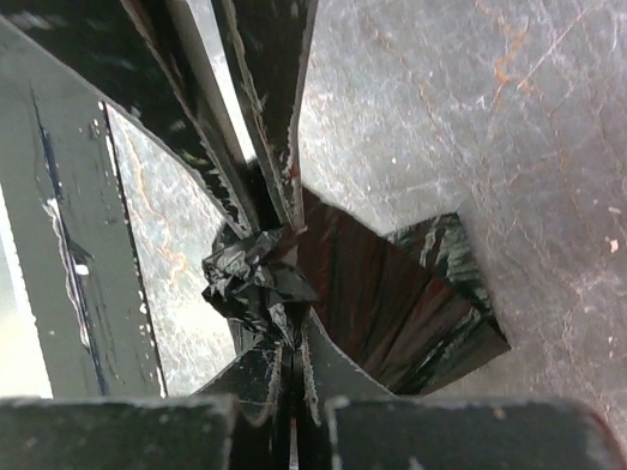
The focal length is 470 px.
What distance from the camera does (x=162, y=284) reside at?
0.385 m

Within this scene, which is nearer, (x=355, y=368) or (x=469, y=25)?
(x=355, y=368)

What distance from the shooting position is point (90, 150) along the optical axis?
0.386 meters

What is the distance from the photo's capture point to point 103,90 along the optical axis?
0.072m

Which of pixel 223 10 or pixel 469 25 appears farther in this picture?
pixel 469 25

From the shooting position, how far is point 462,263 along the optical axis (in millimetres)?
334

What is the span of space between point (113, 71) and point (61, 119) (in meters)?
0.374

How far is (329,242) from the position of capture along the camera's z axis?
0.342 metres

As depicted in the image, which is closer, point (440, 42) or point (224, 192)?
point (224, 192)

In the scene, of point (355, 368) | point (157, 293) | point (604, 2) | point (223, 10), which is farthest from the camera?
point (157, 293)

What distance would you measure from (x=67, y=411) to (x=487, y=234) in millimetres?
330

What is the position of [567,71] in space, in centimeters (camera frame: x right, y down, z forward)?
(16.5, -10.6, 31.3)

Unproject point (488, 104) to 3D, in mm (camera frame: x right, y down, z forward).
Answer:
(118, -88, 324)

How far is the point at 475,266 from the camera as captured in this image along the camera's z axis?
0.333 metres

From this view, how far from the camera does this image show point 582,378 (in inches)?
12.88

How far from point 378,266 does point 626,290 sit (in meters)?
0.165

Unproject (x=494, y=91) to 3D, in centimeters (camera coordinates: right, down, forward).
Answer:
(12.2, -9.6, 32.3)

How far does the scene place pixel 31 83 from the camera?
39.0cm

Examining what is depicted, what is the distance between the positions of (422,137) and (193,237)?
0.191m

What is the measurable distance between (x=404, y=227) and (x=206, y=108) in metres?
0.272

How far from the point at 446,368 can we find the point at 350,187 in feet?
0.485

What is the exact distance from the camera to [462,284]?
335 mm

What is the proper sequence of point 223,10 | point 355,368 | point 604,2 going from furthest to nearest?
point 604,2 > point 355,368 > point 223,10
